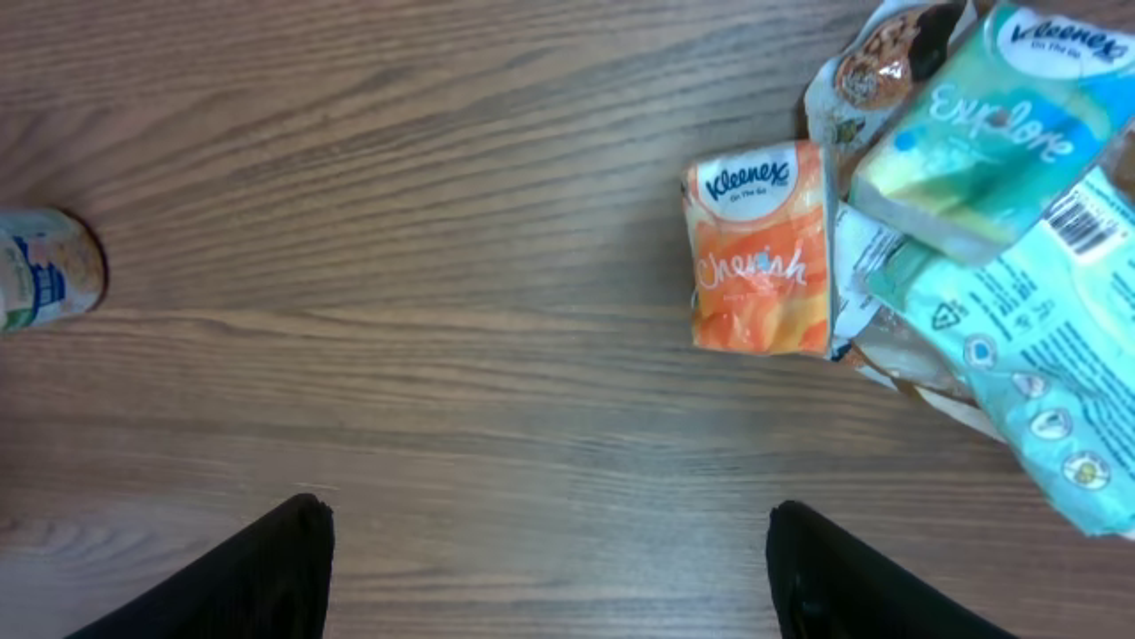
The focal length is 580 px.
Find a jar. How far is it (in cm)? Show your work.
Position in the image: (43, 270)
Edge pixels: (54, 208), (54, 320)
Apparent span = 320 - 208 = 112 px
Actual span ≈ 6.5 cm
Distance = focal length × actual span / apparent span = 580 × 6.5 / 112 = 33.7 cm
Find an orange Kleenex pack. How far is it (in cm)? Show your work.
Position in the image: (758, 270)
Edge pixels: (751, 149), (765, 353)
Apparent span = √((765 - 751)² + (353 - 149)²) = 204 px
Actual span ≈ 7.5 cm
Distance = focal length × actual span / apparent span = 580 × 7.5 / 204 = 21.3 cm
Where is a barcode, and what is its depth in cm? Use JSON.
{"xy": [1080, 226], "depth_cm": 18.1}
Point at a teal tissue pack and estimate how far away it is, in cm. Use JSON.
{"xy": [981, 121], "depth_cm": 17.2}
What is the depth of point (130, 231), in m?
0.34
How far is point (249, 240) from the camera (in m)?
0.32
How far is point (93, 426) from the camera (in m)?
0.39
